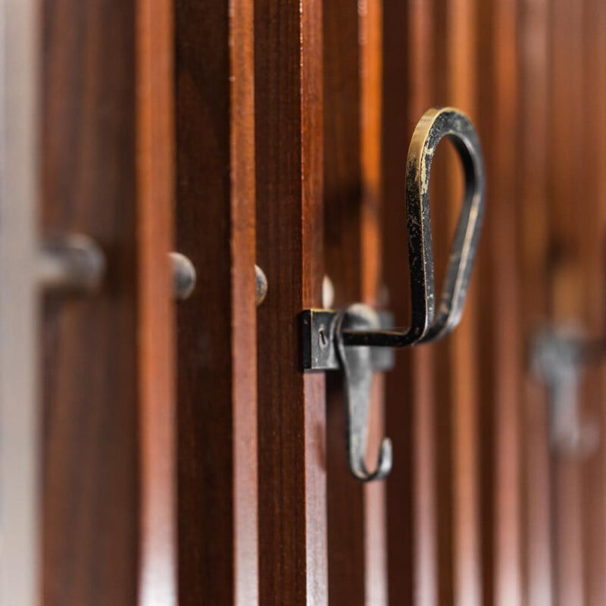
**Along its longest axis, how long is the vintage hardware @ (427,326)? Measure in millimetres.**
155 millimetres

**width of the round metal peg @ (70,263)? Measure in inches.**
0.8 inches

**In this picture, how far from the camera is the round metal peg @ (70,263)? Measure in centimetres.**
48.4 centimetres

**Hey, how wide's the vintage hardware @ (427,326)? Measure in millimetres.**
65 millimetres

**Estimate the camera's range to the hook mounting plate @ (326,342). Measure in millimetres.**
545 millimetres

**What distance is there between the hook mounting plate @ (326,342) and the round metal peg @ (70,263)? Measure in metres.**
0.117 metres

